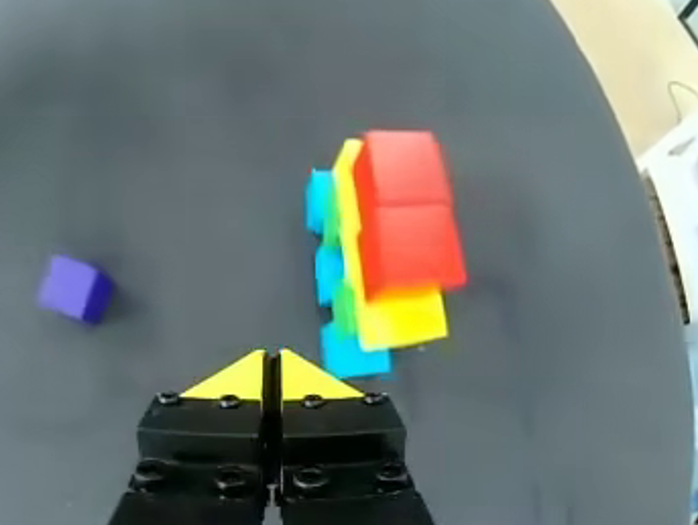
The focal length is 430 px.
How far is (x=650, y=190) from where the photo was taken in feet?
4.449

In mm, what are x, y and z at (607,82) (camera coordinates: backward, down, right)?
(-1637, -778, 1258)

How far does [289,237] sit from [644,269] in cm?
31.6

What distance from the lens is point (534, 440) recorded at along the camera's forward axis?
0.860 feet

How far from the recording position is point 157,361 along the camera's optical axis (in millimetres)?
224

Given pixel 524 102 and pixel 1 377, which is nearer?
pixel 1 377

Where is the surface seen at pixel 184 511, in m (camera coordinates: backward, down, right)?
(-0.059, 0.042, -0.025)

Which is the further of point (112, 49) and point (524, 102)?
point (524, 102)

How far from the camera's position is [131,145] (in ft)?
0.837

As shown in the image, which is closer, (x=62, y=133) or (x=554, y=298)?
(x=62, y=133)

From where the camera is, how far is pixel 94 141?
0.250 m

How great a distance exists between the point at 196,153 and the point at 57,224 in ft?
0.345

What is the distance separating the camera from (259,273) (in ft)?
0.829

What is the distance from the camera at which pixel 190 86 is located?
0.912 feet

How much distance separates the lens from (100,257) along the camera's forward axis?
23.1 centimetres

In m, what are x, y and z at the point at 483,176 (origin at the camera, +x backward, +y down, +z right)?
(-0.310, -0.062, 0.103)

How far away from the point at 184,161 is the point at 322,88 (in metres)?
0.117

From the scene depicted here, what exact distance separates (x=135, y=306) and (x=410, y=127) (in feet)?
0.746

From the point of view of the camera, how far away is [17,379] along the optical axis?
197 millimetres

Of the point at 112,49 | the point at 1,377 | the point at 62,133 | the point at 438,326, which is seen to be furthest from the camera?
the point at 112,49

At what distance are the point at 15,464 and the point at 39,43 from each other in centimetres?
33.0

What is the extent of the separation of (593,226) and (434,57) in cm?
20.0

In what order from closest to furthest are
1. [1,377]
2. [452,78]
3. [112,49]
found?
[1,377]
[112,49]
[452,78]
